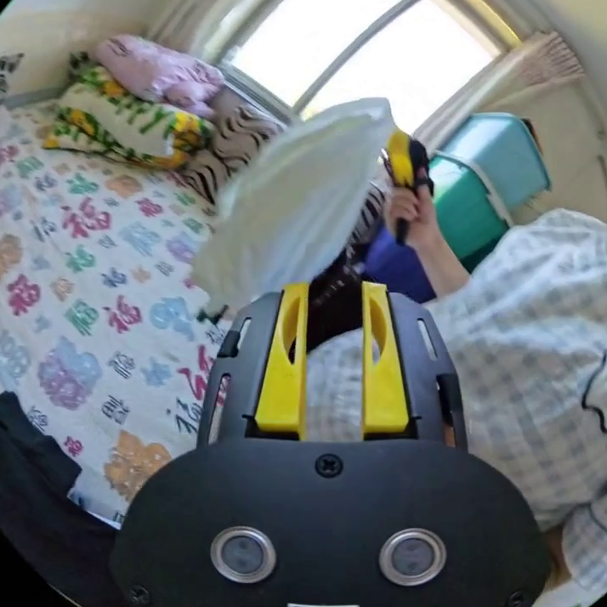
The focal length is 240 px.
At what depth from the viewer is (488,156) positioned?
2.056 feet

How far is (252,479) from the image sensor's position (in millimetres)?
48

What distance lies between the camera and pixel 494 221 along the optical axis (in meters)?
0.731

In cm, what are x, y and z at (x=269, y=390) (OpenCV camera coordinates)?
(-1.1, 2.8, 7.4)

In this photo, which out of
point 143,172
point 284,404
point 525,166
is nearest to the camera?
point 284,404

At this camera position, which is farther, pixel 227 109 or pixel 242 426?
pixel 227 109

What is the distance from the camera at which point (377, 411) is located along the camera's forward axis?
0.213 ft

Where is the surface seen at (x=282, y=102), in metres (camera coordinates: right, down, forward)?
(-0.178, -1.272, 1.195)

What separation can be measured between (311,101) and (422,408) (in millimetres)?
1742

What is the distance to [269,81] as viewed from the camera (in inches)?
45.49

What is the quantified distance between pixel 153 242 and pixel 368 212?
91.4cm

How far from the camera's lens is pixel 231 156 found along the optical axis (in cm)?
105.4

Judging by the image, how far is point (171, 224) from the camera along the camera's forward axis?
0.892 meters

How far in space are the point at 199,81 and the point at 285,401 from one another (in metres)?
1.507

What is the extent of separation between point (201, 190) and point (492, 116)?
1.521m

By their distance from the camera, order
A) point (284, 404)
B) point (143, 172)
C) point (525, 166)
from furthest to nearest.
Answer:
point (143, 172) → point (525, 166) → point (284, 404)

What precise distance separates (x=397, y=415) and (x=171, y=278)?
0.851m

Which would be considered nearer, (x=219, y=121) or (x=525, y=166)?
(x=525, y=166)

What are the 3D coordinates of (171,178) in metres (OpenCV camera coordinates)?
(-0.722, -0.629, 1.060)

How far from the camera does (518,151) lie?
57.1cm

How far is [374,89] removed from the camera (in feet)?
3.519

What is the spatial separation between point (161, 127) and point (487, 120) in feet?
4.962
